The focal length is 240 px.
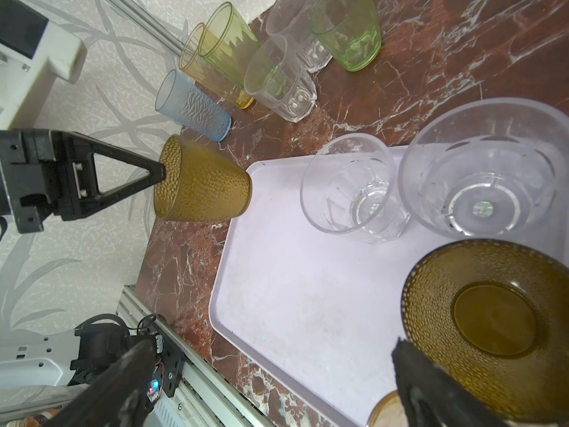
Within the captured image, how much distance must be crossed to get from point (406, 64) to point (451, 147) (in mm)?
170

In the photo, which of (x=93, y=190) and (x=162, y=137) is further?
(x=162, y=137)

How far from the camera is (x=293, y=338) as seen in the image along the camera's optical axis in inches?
11.74

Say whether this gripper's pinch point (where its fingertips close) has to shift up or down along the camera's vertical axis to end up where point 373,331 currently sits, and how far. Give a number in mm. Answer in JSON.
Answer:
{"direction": "down", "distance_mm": 59}

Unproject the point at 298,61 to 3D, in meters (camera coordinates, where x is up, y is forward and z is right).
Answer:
(0.201, 0.342, 0.019)

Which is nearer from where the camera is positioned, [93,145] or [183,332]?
[93,145]

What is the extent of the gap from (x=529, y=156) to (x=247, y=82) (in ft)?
1.086

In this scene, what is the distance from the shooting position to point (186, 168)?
19.2 centimetres

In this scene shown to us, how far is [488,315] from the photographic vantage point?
19.2cm

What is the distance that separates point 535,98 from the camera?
0.218 m

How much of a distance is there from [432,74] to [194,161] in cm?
27.4

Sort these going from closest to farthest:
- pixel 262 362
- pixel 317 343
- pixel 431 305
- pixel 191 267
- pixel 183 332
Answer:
1. pixel 431 305
2. pixel 317 343
3. pixel 262 362
4. pixel 183 332
5. pixel 191 267

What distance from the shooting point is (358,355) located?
247 mm

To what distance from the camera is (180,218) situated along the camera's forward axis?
210 mm

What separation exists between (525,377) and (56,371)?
52.6cm

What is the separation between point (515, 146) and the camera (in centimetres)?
17.3

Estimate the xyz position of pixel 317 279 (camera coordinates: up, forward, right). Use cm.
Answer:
(-7.6, 29.8, 4.0)

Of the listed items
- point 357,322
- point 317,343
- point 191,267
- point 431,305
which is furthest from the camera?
point 191,267

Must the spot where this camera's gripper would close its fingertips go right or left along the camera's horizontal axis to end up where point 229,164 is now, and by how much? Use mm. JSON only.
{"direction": "left", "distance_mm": 47}

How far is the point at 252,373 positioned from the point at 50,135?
1.077 ft

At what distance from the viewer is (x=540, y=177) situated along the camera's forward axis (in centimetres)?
17.4

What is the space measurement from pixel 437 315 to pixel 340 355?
11.4 centimetres

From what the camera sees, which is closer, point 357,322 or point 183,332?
point 357,322

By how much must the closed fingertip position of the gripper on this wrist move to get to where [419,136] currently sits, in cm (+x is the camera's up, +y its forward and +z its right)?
(10.1, 8.1, 10.0)

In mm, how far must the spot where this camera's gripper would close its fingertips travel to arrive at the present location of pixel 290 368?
232

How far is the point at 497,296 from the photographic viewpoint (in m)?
0.192

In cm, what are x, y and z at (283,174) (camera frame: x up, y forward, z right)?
(5.8, 38.5, -0.4)
